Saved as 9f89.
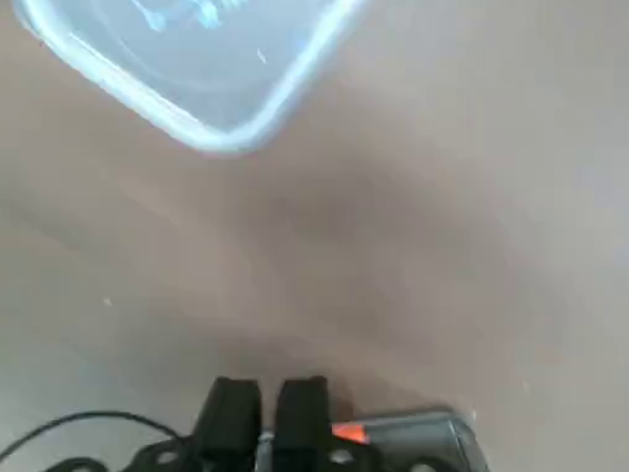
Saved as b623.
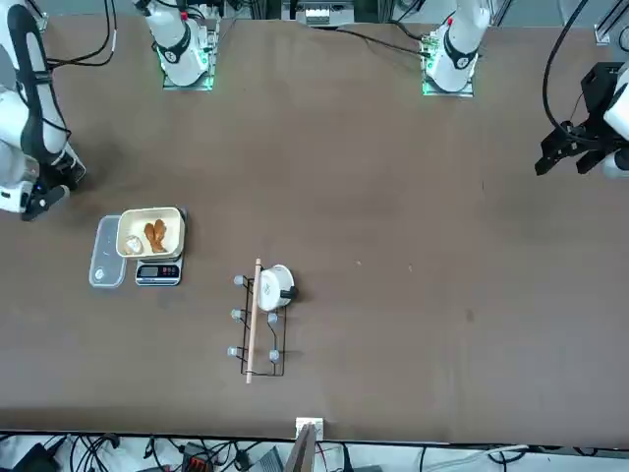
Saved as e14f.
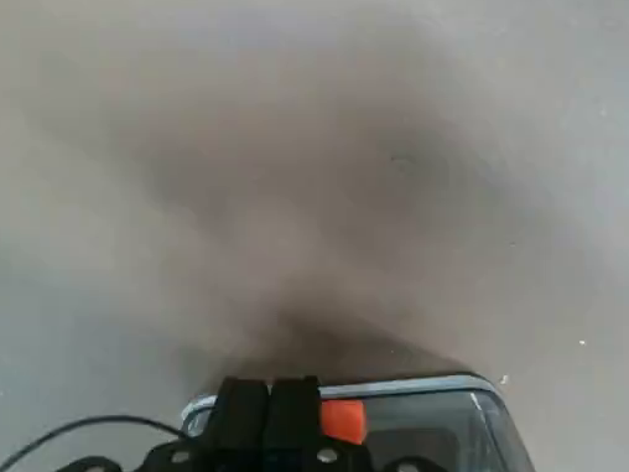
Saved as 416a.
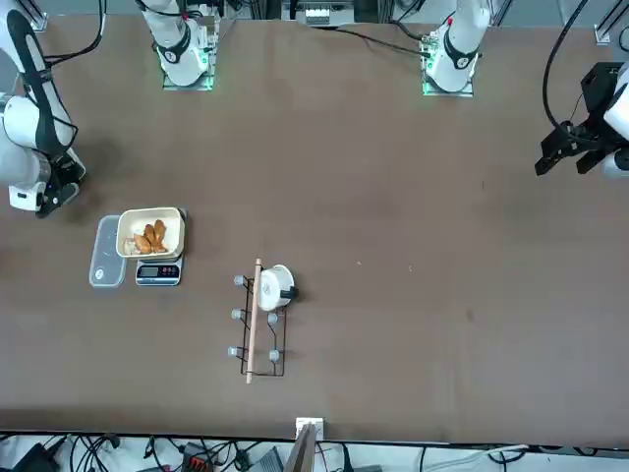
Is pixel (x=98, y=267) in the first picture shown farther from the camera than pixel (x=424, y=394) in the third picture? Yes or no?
yes
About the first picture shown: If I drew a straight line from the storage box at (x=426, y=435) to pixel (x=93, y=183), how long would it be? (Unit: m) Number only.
0.205
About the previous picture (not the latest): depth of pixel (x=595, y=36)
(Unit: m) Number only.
0.132
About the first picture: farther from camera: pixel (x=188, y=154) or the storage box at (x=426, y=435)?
storage box at (x=426, y=435)
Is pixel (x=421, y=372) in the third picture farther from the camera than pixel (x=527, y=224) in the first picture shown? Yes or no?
no
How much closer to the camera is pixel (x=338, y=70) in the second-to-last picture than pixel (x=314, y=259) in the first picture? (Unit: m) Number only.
0.091
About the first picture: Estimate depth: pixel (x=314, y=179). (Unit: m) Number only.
0.213
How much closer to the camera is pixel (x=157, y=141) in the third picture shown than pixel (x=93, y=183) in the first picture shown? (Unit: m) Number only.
0.067
